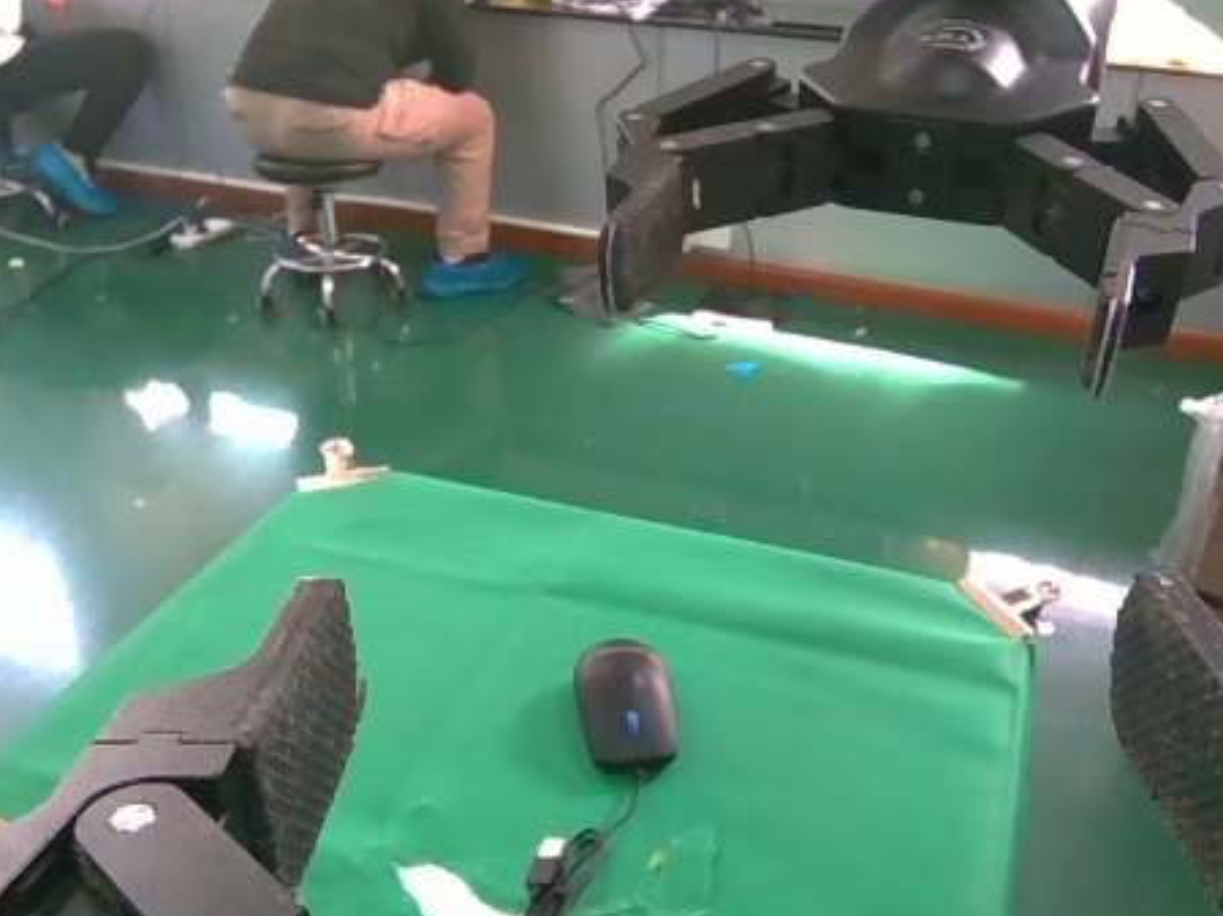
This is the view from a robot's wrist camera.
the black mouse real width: 6 cm
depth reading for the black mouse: 75 cm
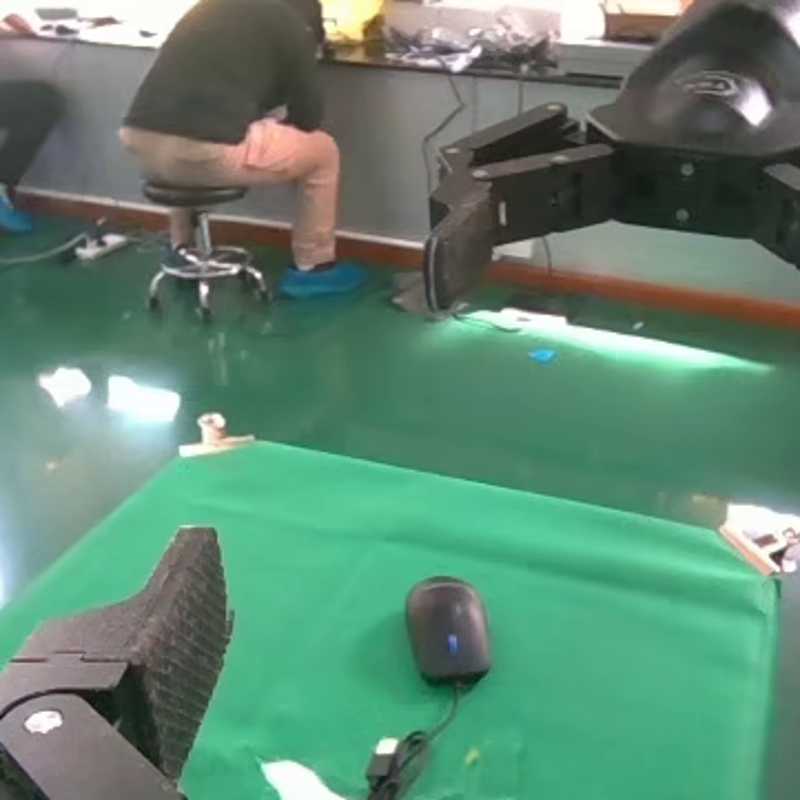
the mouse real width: 6 cm
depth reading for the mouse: 76 cm
